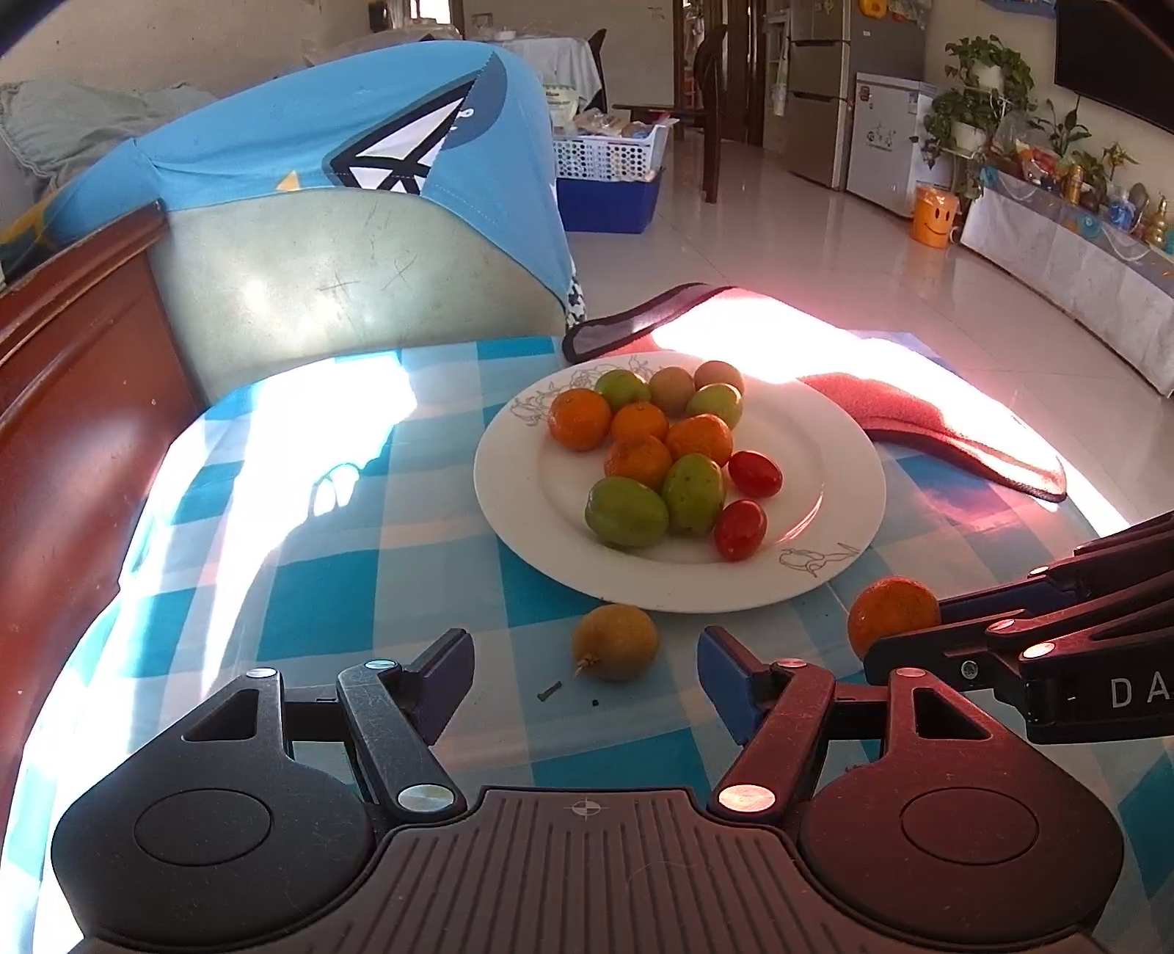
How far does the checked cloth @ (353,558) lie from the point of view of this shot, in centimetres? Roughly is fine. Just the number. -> 24
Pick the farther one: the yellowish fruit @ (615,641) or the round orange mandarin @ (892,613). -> yellowish fruit
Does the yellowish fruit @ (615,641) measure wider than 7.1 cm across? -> no
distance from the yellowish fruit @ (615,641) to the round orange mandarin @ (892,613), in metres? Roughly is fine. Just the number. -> 0.09
